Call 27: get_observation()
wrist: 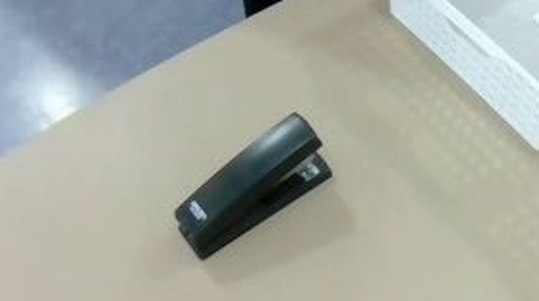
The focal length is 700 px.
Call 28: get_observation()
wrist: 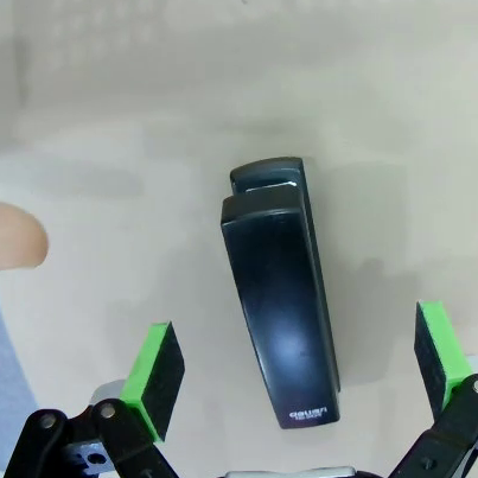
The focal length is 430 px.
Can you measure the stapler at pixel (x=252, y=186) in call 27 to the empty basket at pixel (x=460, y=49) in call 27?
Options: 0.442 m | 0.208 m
0.208 m
